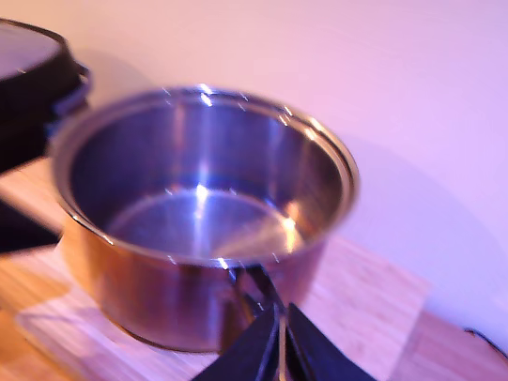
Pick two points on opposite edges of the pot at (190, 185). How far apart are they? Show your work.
True size ≈ 22.0 cm
Edges: (87, 254), (351, 156)
Size in the image = sqrt((351 - 87)^2 + (254 - 156)^2) = 282 px
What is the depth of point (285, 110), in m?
0.416
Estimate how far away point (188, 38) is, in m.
0.531
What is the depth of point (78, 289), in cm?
37.4
